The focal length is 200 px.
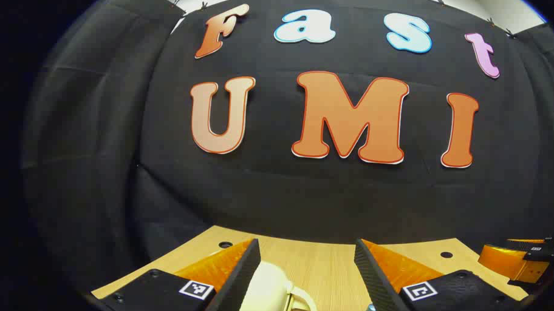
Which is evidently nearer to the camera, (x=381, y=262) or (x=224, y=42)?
(x=381, y=262)

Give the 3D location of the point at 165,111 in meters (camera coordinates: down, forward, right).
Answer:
(-0.216, 0.743, -0.502)

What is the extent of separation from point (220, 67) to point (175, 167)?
0.500 metres

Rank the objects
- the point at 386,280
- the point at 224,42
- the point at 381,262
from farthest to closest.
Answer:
the point at 224,42 > the point at 381,262 > the point at 386,280

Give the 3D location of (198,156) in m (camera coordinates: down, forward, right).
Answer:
(0.004, 0.735, -0.314)

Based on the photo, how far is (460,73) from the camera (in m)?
0.420

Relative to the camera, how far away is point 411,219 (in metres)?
0.568

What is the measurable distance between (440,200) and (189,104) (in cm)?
107.4

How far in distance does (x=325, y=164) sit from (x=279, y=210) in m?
0.260

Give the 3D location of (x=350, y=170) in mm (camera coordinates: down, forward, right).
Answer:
(58, 610, 242)

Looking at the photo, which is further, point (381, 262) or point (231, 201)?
point (231, 201)

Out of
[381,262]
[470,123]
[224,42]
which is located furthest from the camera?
[224,42]

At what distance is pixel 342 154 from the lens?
23.00 inches

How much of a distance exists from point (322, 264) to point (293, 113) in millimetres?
579

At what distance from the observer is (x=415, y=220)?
56.5cm

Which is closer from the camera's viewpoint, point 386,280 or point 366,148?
point 386,280

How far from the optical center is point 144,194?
33.53 inches

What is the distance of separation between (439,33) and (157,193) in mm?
1499

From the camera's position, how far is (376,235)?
61.1 cm

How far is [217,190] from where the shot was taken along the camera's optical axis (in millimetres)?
739

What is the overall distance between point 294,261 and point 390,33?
0.981m

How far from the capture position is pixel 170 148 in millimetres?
763

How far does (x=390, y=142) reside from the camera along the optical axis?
1.782 feet
